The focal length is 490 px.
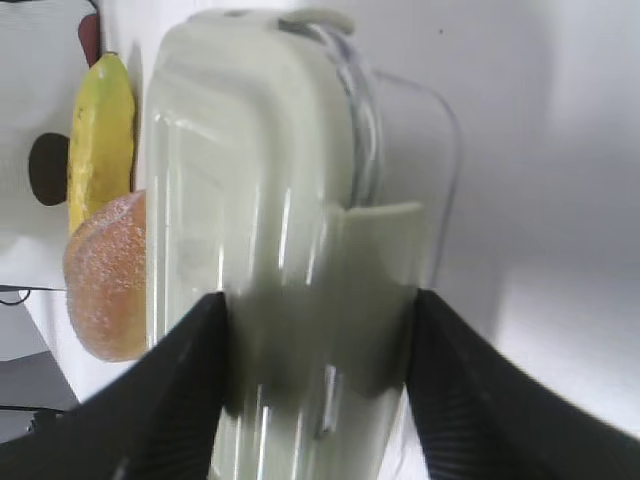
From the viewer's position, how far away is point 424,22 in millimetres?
149

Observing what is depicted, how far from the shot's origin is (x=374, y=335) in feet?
0.329

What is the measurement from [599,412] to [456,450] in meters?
0.060

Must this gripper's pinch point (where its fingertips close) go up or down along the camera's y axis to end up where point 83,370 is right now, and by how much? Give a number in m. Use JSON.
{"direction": "down", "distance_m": 0.139}

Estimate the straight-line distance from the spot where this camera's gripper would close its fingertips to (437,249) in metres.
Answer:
0.053

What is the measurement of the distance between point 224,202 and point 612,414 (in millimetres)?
107

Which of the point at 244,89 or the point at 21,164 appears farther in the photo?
the point at 21,164

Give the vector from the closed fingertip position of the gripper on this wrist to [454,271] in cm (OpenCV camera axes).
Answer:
(4.2, -1.0, 3.0)

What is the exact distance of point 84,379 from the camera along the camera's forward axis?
1.795 ft

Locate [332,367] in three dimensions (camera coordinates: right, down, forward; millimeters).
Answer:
(2, 29, 98)

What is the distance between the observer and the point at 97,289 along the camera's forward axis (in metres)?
0.246

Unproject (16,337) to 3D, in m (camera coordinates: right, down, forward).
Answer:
(-0.568, 0.216, 0.919)

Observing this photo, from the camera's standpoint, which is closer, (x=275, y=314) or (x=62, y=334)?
(x=275, y=314)

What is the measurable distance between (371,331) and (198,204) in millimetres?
56

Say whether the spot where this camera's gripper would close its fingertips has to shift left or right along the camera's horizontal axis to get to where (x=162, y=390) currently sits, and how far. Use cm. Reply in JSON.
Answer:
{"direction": "left", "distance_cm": 2.4}

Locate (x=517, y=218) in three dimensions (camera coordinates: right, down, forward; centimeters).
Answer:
(5.3, -0.1, 13.3)

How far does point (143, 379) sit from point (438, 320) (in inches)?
2.21

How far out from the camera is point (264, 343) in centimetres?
10.3

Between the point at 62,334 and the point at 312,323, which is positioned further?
the point at 62,334

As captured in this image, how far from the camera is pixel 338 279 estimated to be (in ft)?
0.305

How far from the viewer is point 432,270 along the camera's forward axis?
0.517 ft

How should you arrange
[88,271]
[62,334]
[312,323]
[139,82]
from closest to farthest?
[312,323], [88,271], [139,82], [62,334]

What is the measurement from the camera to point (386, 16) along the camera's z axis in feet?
0.523

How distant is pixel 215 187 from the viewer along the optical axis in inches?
4.62

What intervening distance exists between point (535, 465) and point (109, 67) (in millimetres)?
324

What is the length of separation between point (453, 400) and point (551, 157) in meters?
0.070

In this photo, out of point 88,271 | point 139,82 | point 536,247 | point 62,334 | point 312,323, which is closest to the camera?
point 312,323
